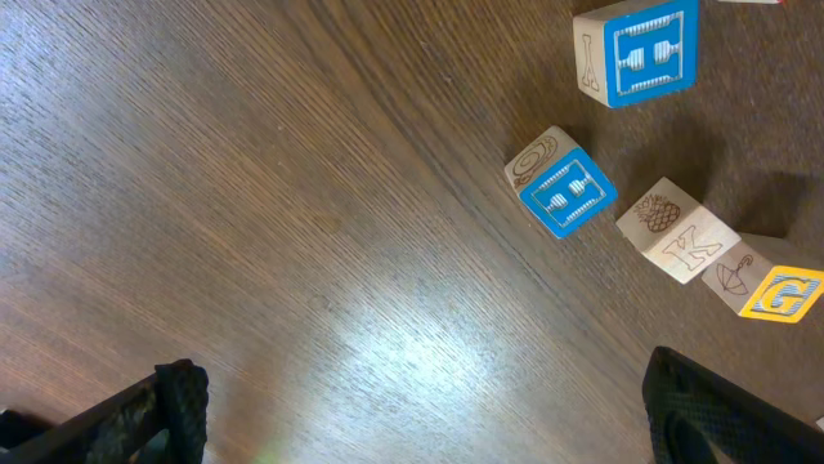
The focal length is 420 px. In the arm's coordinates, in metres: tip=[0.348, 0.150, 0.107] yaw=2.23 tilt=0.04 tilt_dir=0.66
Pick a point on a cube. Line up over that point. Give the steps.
Cube: at (765, 277)
Spot straight below the gripper: (411, 187)
Gap right in the picture ≈ 0.161 m
Gap up in the picture ≈ -0.030 m
Picture right, in the arm's axes = (cos(yaw), sin(yaw)) = (cos(2.23), sin(2.23)) = (-0.612, 0.790)
Picture up, in the arm's axes = (-sin(yaw), cos(yaw)) = (-0.790, -0.612)
Move = gap right · picture right + gap up · picture up = 0.161 · (-0.612, 0.790) + (-0.030) · (-0.790, -0.612) = (-0.075, 0.146) m
Goal = tip + move = (0.348, 0.150) + (-0.075, 0.146) = (0.273, 0.296) m
Length of the move = √((-0.075)² + 0.146²) = 0.164 m
Lined up to begin with (within 0.02 m)? 0.164 ≥ 0.02, so no
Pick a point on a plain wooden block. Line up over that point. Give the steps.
Plain wooden block: at (676, 232)
Spot straight below the gripper: (411, 187)
Gap right in the picture ≈ 0.112 m
Gap up in the picture ≈ -0.007 m
Picture right, in the arm's axes = (cos(yaw), sin(yaw)) = (cos(2.23), sin(2.23)) = (-0.612, 0.790)
Picture up, in the arm's axes = (-sin(yaw), cos(yaw)) = (-0.790, -0.612)
Move = gap right · picture right + gap up · picture up = 0.112 · (-0.612, 0.790) + (-0.007) · (-0.790, -0.612) = (-0.063, 0.093) m
Goal = tip + move = (0.348, 0.150) + (-0.063, 0.093) = (0.285, 0.243) m
Length of the move = √((-0.063)² + 0.093²) = 0.112 m
Lined up to begin with (within 0.02 m)? 0.112 ≥ 0.02, so no
